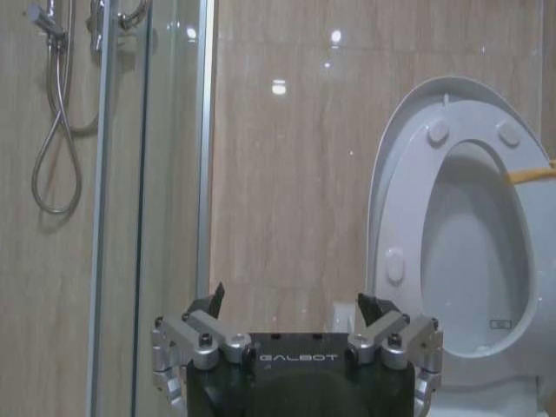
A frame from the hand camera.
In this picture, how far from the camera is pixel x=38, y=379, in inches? 33.2 inches
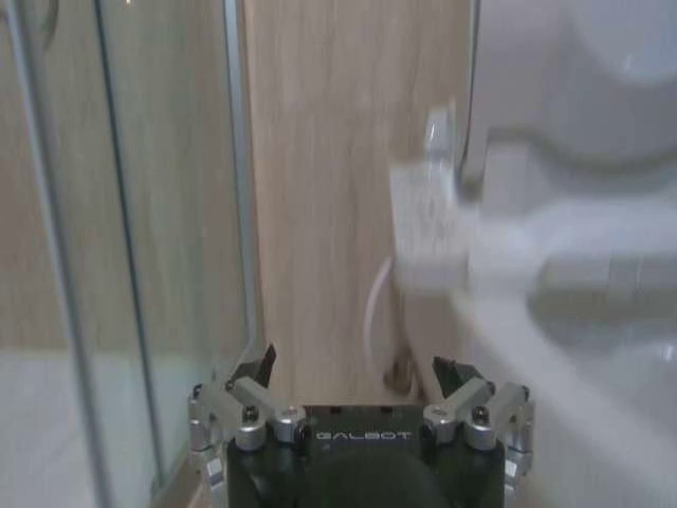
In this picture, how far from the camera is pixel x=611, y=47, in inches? 14.8 inches
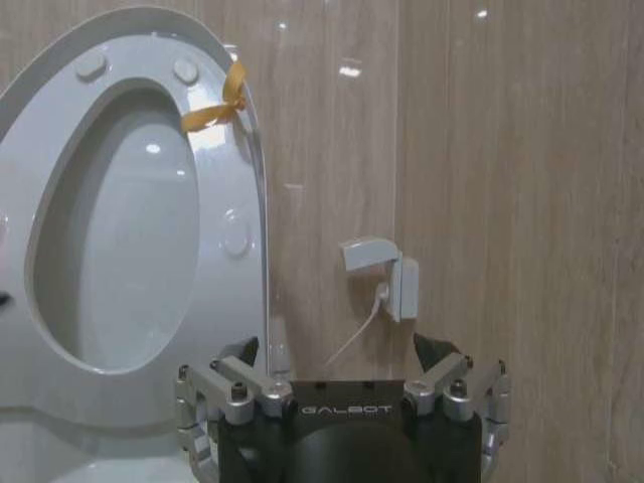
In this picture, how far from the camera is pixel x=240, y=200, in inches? 16.7 inches
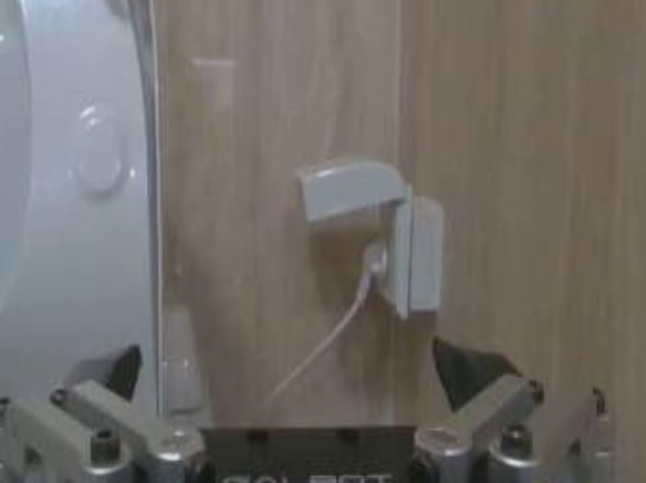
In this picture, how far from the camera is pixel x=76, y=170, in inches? 15.4 inches
